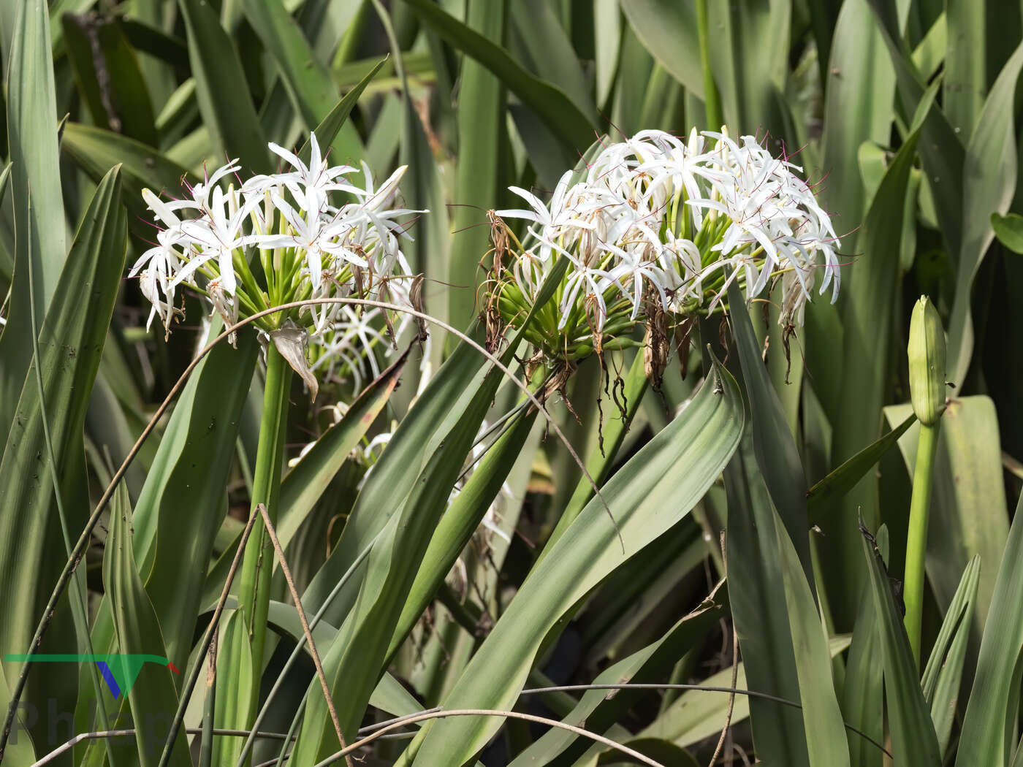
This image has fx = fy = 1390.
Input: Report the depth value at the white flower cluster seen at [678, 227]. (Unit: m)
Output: 1.094 m
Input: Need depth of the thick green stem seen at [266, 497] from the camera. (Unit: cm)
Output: 104.0 cm
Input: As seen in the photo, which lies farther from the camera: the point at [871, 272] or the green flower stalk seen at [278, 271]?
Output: the point at [871, 272]
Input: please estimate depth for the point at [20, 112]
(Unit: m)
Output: 1.204 m
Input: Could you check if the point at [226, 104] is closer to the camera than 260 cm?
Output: yes
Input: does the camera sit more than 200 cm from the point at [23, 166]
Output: no
